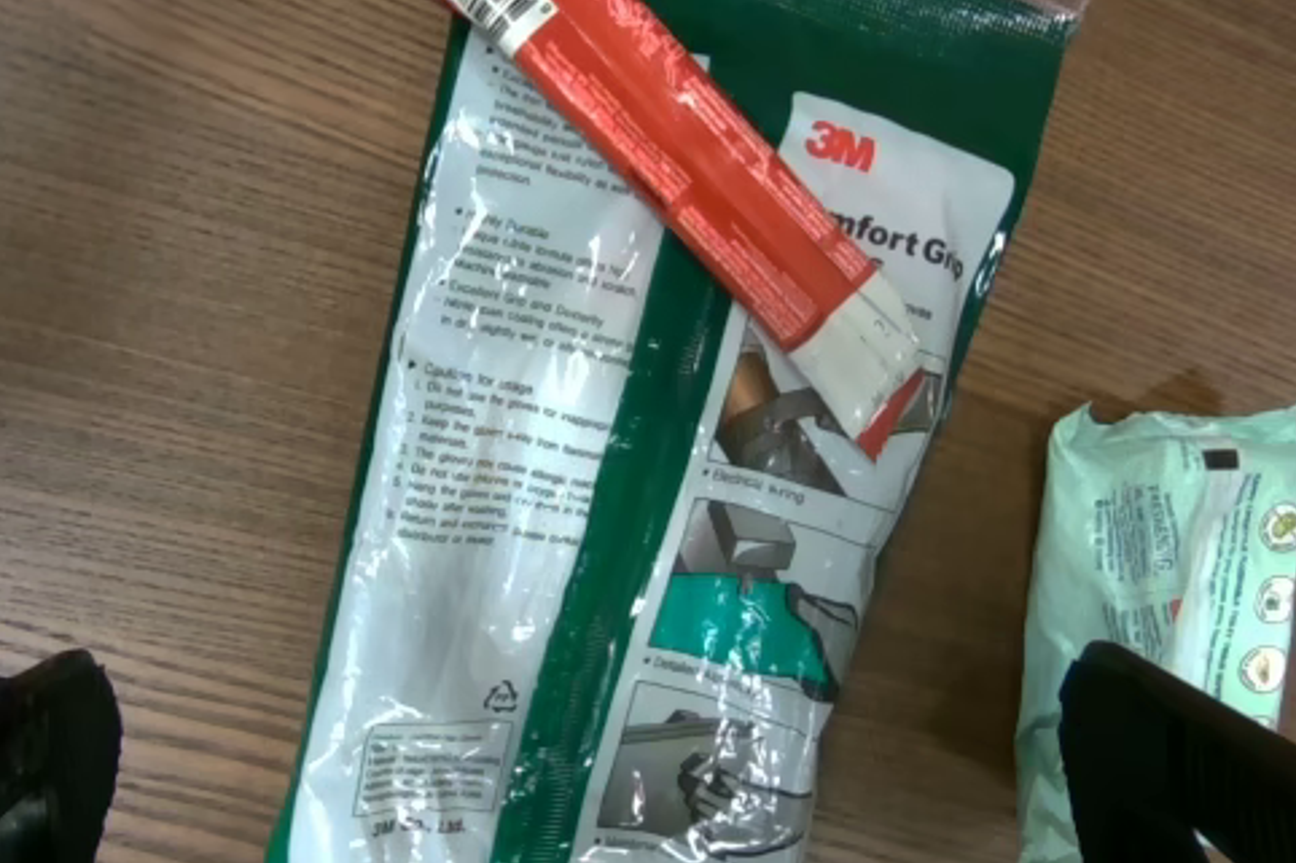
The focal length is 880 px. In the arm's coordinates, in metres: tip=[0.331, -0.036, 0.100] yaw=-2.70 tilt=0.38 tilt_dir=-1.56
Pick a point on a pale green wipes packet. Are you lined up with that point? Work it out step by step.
Pale green wipes packet: pixel (1165, 565)
Spot straight below the gripper: (530, 491)
Gap right in the picture: about 0.149 m
Gap up in the picture: about -0.020 m
Picture right, in the arm's axes = (cos(yaw), sin(yaw)) = (cos(-2.70), sin(-2.70)) = (-0.904, -0.427)
Picture up, in the arm's axes = (-sin(yaw), cos(yaw)) = (0.427, -0.904)
Move = gap right * picture right + gap up * picture up = 0.149 * (-0.904, -0.427) + (-0.020) * (0.427, -0.904) = (-0.143, -0.046) m
New position = tip + move = (0.331, -0.036) + (-0.143, -0.046) = (0.188, -0.082) m
Distance to move = sqrt((-0.143)^2 + (-0.046)^2) = 0.150 m
Lined up (within 0.02 m)? 0.150 >= 0.02, so no
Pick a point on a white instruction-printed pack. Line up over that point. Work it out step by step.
White instruction-printed pack: pixel (627, 509)
Spot straight below the gripper: (530, 491)
Gap right in the picture: about 0.022 m
Gap up in the picture: about -0.005 m
Picture right, in the arm's axes = (cos(yaw), sin(yaw)) = (cos(-2.70), sin(-2.70)) = (-0.904, -0.427)
Picture up, in the arm's axes = (-sin(yaw), cos(yaw)) = (0.427, -0.904)
Move = gap right * picture right + gap up * picture up = 0.022 * (-0.904, -0.427) + (-0.005) * (0.427, -0.904) = (-0.022, -0.005) m
New position = tip + move = (0.331, -0.036) + (-0.022, -0.005) = (0.309, -0.041) m
Distance to move = sqrt((-0.022)^2 + (-0.005)^2) = 0.023 m
Already lined up (within 0.02 m)? 0.023 >= 0.02, so no
